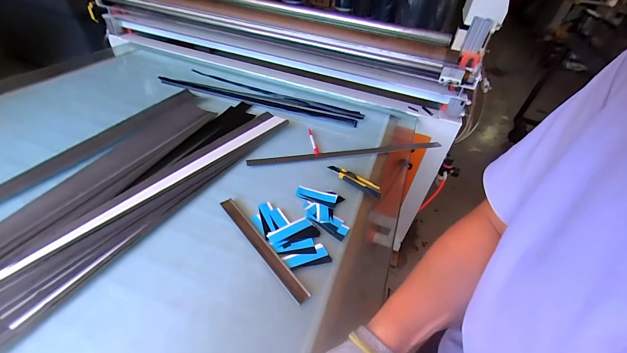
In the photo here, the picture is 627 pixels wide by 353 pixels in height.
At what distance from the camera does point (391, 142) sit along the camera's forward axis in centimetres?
108.9

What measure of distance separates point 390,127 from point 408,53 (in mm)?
277

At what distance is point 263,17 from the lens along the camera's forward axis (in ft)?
4.059

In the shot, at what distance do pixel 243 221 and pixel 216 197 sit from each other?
95 mm

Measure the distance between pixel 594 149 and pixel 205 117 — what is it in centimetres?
92.8

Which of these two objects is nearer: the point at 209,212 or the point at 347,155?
the point at 209,212

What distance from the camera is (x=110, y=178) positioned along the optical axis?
0.664 meters

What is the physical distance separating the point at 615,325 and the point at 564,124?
0.166m

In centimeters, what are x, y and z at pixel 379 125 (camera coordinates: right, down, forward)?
(25.4, -19.7, 110.2)

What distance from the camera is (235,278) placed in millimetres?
534

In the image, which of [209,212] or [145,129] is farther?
[145,129]

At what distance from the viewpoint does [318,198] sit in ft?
2.278

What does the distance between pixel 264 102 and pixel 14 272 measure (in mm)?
793

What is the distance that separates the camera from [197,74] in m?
1.205

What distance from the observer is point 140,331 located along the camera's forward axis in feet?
1.491

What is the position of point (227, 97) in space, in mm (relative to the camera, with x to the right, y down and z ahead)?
(-321, -296, 1071)

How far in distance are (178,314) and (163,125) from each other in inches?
22.08

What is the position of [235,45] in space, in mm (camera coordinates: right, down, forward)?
(-340, -569, 1240)

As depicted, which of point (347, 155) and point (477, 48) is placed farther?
point (477, 48)

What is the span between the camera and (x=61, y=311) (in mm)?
458

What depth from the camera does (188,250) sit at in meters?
0.563

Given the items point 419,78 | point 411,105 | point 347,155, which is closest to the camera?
point 347,155

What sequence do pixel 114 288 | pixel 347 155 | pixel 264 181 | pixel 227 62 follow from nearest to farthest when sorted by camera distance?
1. pixel 114 288
2. pixel 264 181
3. pixel 347 155
4. pixel 227 62
